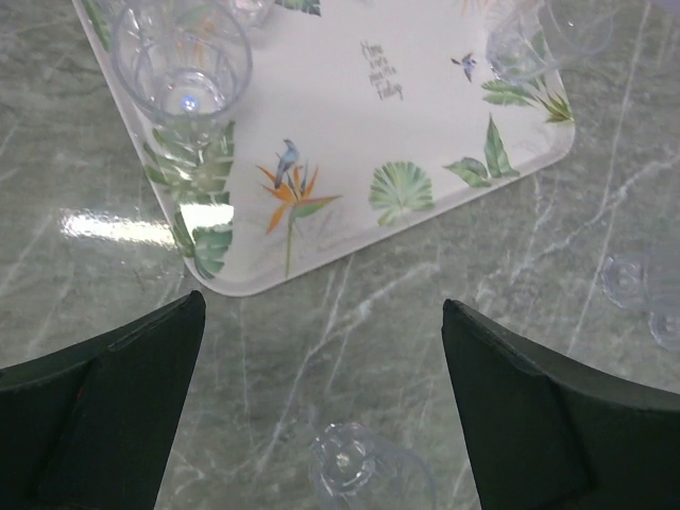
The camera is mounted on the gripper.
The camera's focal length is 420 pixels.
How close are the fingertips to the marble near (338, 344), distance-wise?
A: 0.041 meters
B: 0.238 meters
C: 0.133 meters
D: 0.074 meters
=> B
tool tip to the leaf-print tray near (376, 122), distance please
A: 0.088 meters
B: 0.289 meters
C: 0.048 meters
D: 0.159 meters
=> B
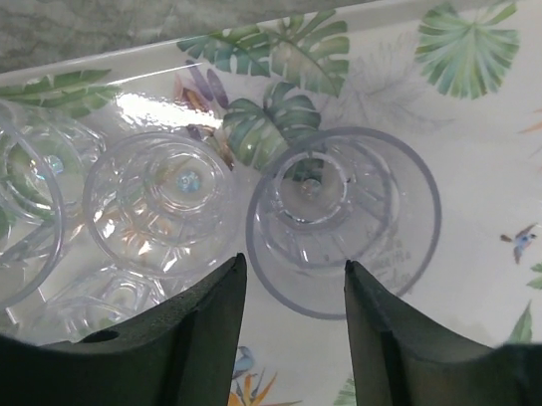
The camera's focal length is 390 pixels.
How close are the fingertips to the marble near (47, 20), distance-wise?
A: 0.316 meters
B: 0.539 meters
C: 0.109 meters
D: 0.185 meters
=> D
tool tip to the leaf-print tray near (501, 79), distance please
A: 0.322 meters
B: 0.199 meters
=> B
